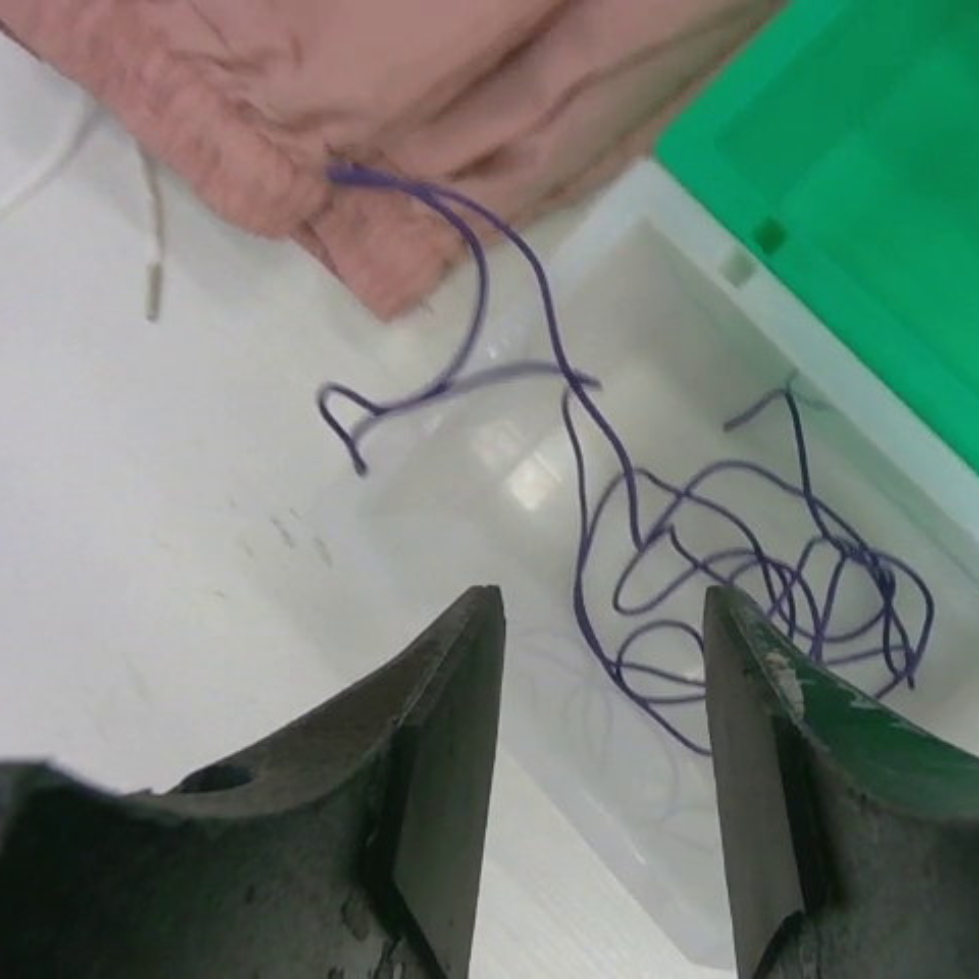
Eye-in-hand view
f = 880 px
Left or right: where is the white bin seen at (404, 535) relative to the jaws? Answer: left
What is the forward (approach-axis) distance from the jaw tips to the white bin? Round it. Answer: approximately 0.06 meters
